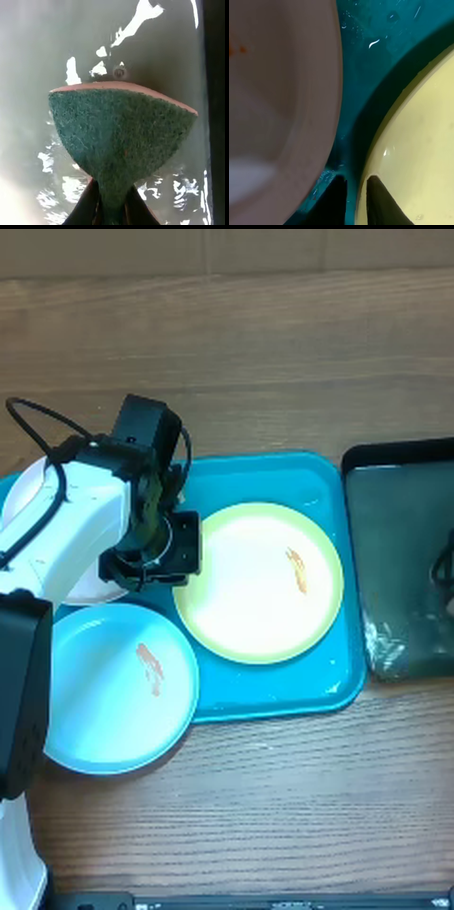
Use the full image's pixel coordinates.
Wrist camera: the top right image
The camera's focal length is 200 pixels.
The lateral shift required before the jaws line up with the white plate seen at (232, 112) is 4.9cm left.
